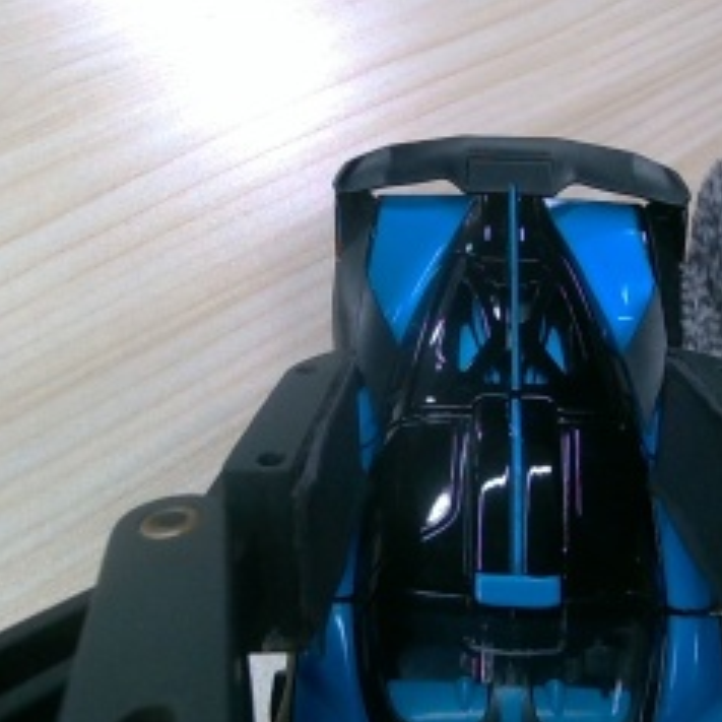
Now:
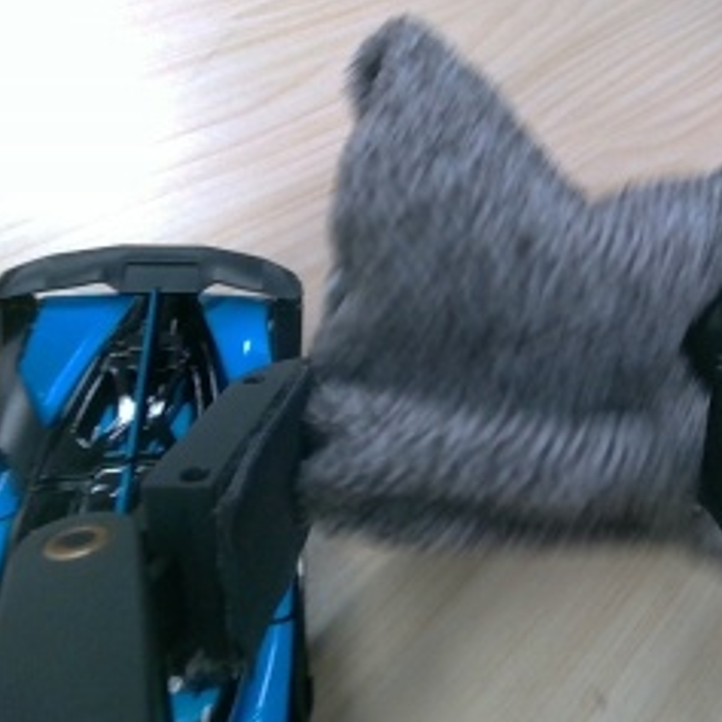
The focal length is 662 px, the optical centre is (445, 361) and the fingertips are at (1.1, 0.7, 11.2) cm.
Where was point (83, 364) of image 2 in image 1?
[432, 274]
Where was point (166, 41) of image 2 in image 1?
out of view
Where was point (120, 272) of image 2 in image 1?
[464, 168]
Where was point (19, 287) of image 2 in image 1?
[361, 181]
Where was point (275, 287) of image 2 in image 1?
[651, 189]
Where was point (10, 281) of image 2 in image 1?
[352, 173]
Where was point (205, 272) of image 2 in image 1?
[561, 170]
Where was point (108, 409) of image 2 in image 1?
[465, 330]
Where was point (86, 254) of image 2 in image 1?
[427, 145]
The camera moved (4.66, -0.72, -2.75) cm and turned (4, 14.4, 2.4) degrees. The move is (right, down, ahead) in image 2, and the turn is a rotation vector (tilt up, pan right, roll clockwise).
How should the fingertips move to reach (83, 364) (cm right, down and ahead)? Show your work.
Same point in image 1: (432, 274)
Lens distortion: small
Corrected for the turn = (432, 274) rotated by (-4, -14.4, -2.4) degrees = (259, 323)
Parallax in x = 259 - 83 = 176 px
Pixels from centre = 259 - 445 = -186 px
Depth = (focal length * move right - pixels from centre * move ahead) / parallax = (662 * 4.66 - (-186) * (-2.75)) / 176 = (3084.92 - 511.5) / 176 = 2573.42 / 176 = 14.6 cm
Right of the camera = (x - centre x) * depth / focal length = (83 - 445) * 14.6 / 662 = -8.0 cm
Down from the camera = (y - centre y) * depth / focal length = (364 - 361) * 14.6 / 662 = 0.1 cm
From the fingertips = (right, down, depth) - fingertips = (-8.0, 0.1, 14.6) - (1.1, 0.7, 11.2) = (-9.1, -0.6, 3.4) cm
Between the fingers? no
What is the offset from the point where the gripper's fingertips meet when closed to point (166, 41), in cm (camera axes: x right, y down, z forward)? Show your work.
Same point in image 1: out of view, so can't triangulate
Estimated depth ~ 26.4 cm
Right of the camera ~ -11.2 cm
Down from the camera ~ -12.9 cm
From the fingertips = (right, down, depth) - fingertips = (-11.2, -12.9, 26.4) - (1.1, 0.7, 11.2) = (-12.3, -13.6, 15.2) cm
Between the fingers? no
